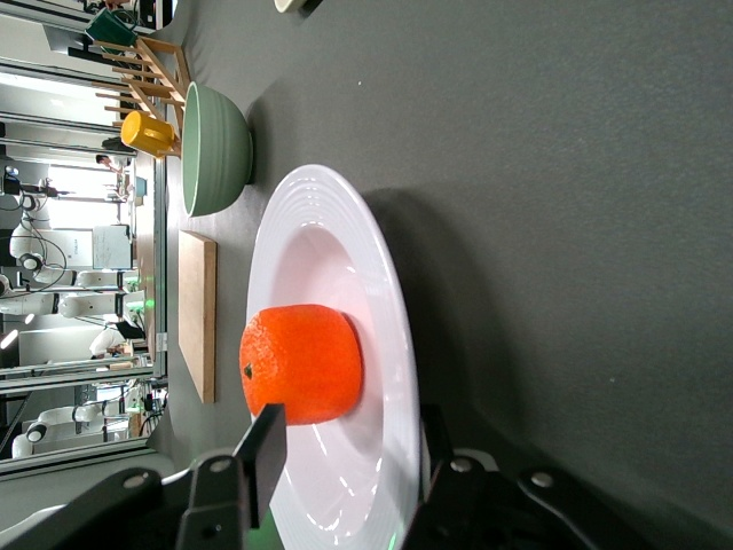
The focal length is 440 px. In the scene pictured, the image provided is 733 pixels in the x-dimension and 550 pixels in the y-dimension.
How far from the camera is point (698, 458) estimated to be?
105 mm

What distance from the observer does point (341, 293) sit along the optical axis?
9.84 inches

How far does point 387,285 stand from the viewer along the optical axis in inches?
5.93

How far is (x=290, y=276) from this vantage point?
29.0 cm

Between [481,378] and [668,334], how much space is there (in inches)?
2.78

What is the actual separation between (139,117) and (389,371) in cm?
85.4

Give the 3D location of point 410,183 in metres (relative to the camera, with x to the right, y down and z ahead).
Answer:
(0.019, -0.043, 0.207)

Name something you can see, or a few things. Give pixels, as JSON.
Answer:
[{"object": "plate", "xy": [333, 242]}]

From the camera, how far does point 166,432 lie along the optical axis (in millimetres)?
1288

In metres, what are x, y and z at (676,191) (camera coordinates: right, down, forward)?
(0.076, -0.021, 0.108)

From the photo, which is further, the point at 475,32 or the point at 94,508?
the point at 475,32

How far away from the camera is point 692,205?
0.346 ft

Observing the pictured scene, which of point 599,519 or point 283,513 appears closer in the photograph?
point 599,519

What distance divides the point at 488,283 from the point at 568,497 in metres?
0.080

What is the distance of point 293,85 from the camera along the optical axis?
34.4cm

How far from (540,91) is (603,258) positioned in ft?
0.194

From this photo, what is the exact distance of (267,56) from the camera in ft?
1.326
